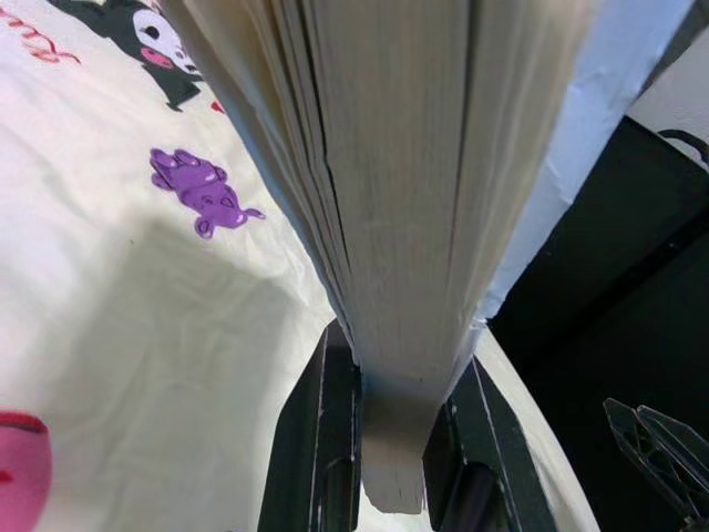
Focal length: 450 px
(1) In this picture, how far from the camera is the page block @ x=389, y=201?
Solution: around 6 cm
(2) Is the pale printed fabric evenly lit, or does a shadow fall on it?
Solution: A broad, soft shadow falls across part of the pale fabric.
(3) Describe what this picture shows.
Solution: A thick book with a pale cover stands between the black fingers of a gripper, above a cream cloth with cartoon figures, with a purple animal-shaped item and part of a pink object to the left and dark objects to the right.
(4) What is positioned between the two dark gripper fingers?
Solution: A thick book with its page edges showing is between the gripper fingers.
